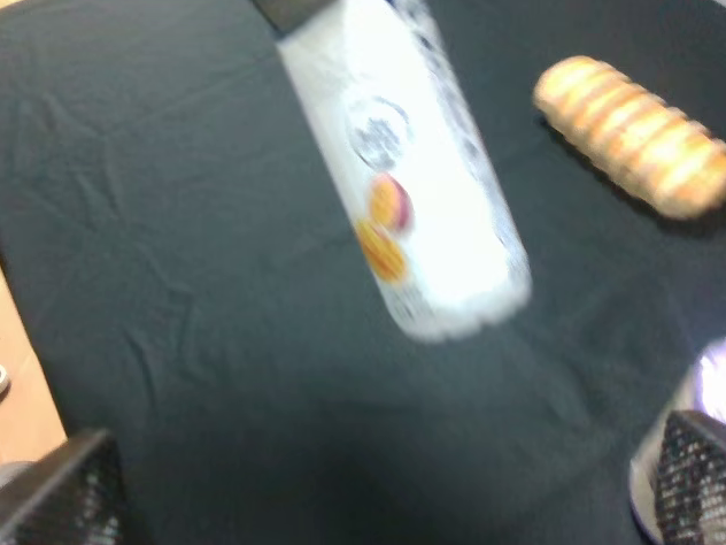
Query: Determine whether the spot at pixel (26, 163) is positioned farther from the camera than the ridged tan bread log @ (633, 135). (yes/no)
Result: Yes
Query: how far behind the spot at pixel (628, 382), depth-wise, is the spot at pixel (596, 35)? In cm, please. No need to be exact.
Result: 16 cm
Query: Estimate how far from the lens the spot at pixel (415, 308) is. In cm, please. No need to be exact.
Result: 22 cm
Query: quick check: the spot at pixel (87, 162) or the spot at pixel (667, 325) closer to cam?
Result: The spot at pixel (667, 325)
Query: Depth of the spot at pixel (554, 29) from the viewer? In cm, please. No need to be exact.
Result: 55 cm
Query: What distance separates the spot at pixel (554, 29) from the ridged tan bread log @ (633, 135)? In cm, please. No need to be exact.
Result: 16 cm
